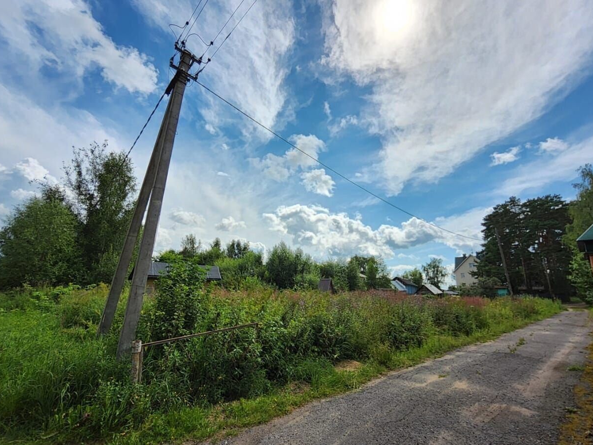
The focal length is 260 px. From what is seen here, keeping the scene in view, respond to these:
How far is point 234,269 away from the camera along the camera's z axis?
23.8 m

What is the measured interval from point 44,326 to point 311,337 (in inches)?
221

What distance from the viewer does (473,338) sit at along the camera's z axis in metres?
8.40

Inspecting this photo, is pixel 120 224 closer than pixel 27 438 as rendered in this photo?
No

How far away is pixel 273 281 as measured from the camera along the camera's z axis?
22166 millimetres

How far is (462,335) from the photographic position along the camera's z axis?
8.80m

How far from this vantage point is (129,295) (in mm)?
3830

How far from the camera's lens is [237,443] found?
2.68 m

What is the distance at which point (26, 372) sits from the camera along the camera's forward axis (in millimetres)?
2979

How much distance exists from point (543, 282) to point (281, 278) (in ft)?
114

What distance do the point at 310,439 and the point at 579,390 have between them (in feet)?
13.9

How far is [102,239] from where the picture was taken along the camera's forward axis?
19.1 meters

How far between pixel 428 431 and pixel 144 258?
437cm

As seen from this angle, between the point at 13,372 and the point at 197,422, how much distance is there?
7.83 ft

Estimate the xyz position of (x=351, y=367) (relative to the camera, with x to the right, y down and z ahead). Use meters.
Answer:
(1.15, 3.04, 5.37)

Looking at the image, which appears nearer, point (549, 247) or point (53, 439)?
point (53, 439)

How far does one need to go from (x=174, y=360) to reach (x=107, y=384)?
0.82 meters

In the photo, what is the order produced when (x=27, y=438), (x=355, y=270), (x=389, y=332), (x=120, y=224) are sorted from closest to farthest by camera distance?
(x=27, y=438) < (x=389, y=332) < (x=120, y=224) < (x=355, y=270)

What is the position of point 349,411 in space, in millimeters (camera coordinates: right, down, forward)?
(708, 2530, 3416)

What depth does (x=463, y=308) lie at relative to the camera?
10.4 meters

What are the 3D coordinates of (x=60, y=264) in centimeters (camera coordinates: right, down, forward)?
(-1474, 263, 1584)

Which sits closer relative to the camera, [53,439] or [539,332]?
[53,439]

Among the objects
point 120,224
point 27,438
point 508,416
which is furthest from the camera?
point 120,224
